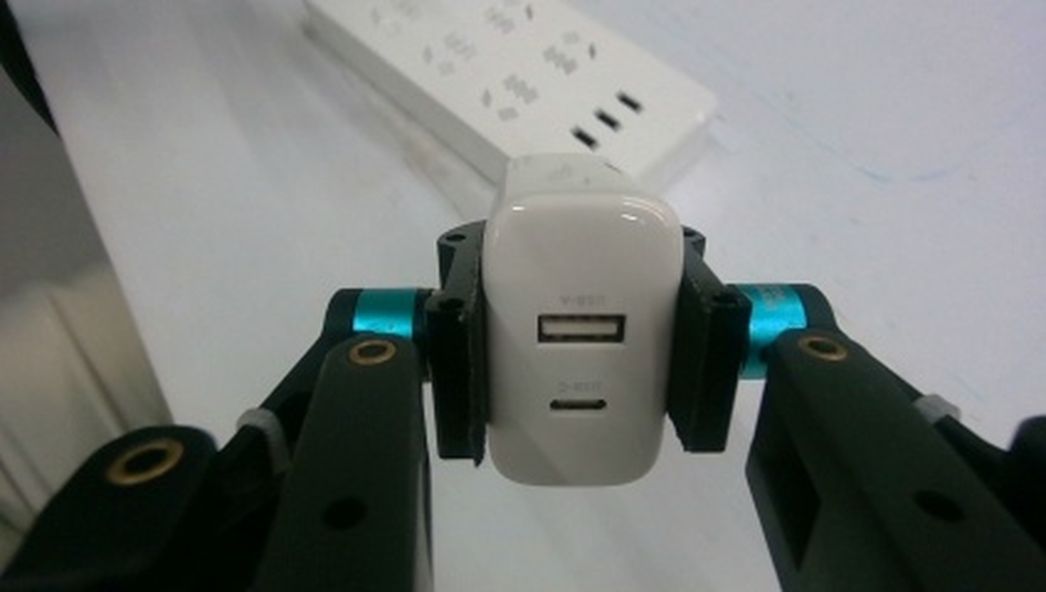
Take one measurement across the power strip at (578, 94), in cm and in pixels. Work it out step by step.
Actual size: about 16.5 cm
Edges: (373, 82), (713, 102)
Size in pixels = sqrt((713 - 373)^2 + (102 - 82)^2) = 341 px
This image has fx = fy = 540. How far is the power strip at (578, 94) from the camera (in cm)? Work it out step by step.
Distance from the camera = focal length * actual size / size in pixels = 540 * 16.5 / 341 = 26.1 cm
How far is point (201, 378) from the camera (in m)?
0.216
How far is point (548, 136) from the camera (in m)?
0.225
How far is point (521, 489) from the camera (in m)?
0.190
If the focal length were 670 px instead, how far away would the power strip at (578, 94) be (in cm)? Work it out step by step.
Distance from the camera = focal length * actual size / size in pixels = 670 * 16.5 / 341 = 32.4 cm
